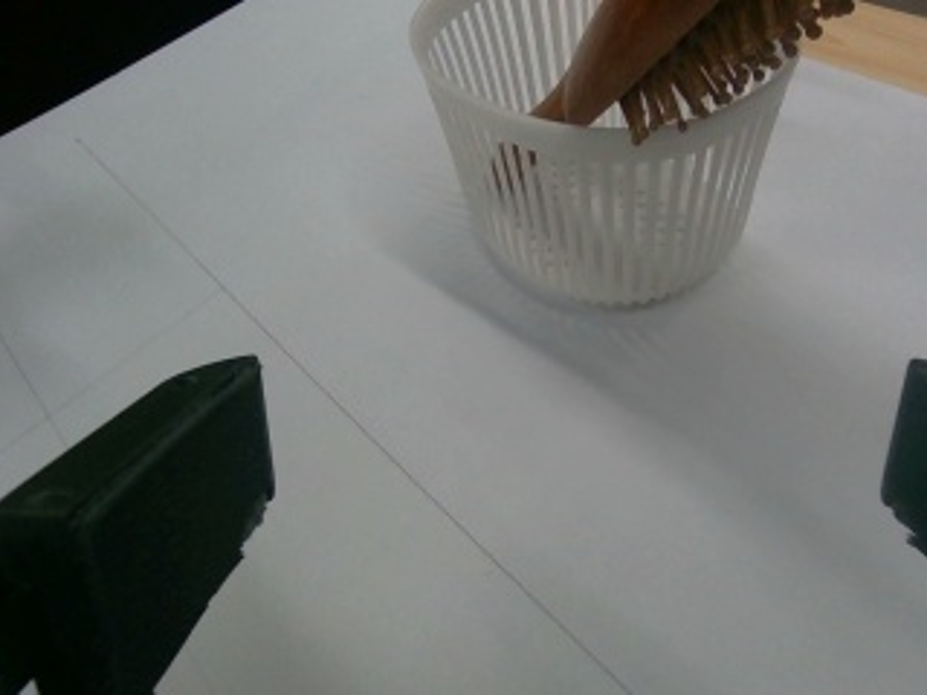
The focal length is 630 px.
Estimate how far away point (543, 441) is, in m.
0.234
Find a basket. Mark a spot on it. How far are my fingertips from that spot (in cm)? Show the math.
Where the fingertips would meet: pixel (567, 383), depth ≈ 11.2 cm
Basket: pixel (609, 218), depth ≈ 21.2 cm
Ahead = object depth - fingertip depth = 21.2 - 11.2 = 10.0 cm
Right of the fingertips ≈ 2.2 cm
Down from the fingertips ≈ -5.0 cm
Distance = √(ahead² + right² + down²) = √(10.0² + 2.2² + (-5.0)²) = 11.4 cm
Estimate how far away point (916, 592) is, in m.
0.188
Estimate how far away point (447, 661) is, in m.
0.197
